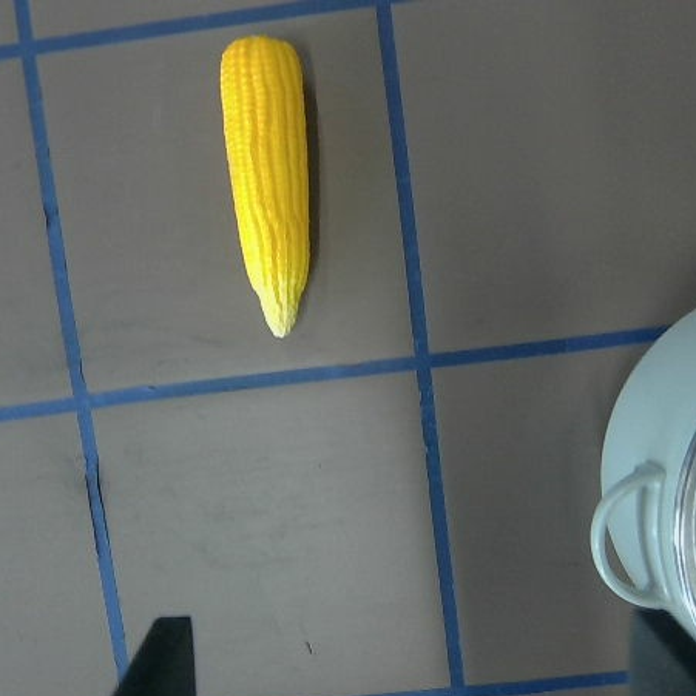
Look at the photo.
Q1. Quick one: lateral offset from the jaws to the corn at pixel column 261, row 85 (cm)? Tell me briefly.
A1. From here, 6.5 centimetres to the left.

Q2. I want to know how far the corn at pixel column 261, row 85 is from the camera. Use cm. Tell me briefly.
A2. 42.6 centimetres or so.

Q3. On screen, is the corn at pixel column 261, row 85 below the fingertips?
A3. No.

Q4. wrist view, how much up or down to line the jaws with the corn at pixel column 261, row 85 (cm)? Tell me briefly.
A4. That's 20.0 centimetres up, gripper frame.

